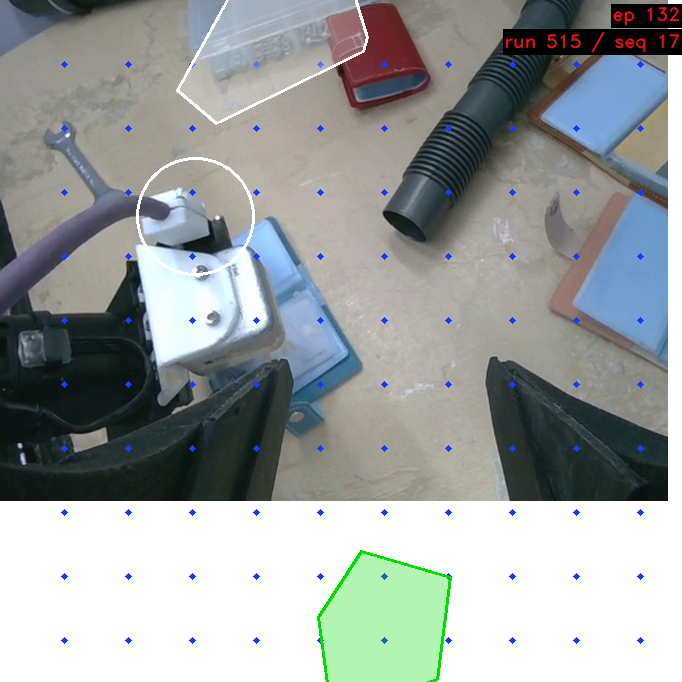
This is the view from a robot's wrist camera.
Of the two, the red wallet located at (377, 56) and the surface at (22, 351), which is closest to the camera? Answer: the surface at (22, 351)
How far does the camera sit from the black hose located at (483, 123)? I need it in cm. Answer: roughly 36.1 centimeters
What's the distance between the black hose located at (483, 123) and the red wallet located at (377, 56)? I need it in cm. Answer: roughly 13.2 centimeters
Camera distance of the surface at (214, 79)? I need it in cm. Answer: roughly 54.2 centimeters
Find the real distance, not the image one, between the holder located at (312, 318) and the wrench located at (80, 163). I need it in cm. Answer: roughly 33.0 centimeters
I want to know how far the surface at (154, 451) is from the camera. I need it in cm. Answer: roughly 7.8 centimeters
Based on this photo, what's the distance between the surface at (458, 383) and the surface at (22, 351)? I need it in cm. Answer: roughly 23.9 centimeters
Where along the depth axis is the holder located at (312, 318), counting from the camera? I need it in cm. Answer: roughly 36.0 centimeters
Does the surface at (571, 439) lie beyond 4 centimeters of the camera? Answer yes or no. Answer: yes
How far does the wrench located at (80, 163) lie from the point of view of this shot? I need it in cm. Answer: roughly 53.4 centimeters
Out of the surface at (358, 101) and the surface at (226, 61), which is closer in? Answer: the surface at (358, 101)
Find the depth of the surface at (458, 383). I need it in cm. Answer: roughly 31.6 centimeters
